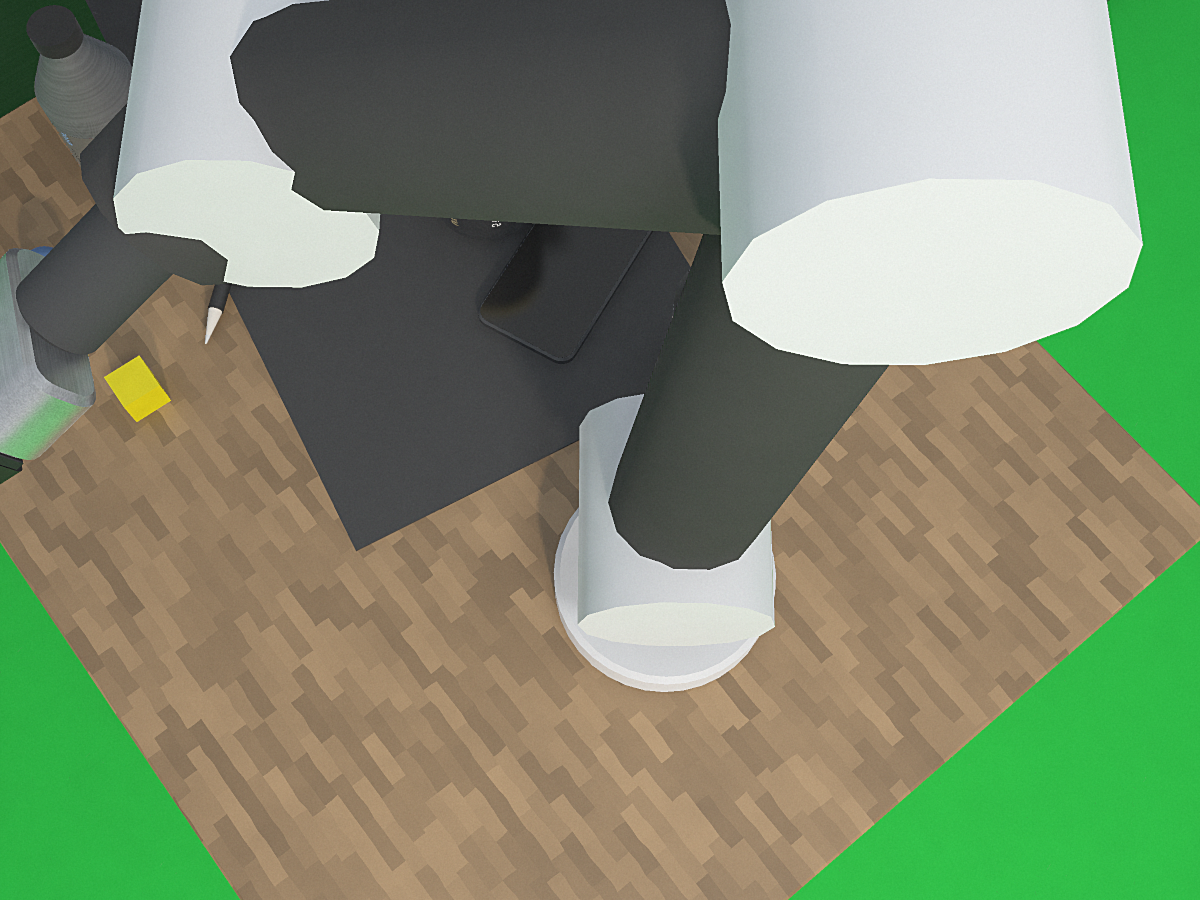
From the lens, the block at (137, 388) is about 92.4 cm away.
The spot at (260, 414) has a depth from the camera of 94.8 cm.
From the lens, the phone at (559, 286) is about 97.2 cm away.
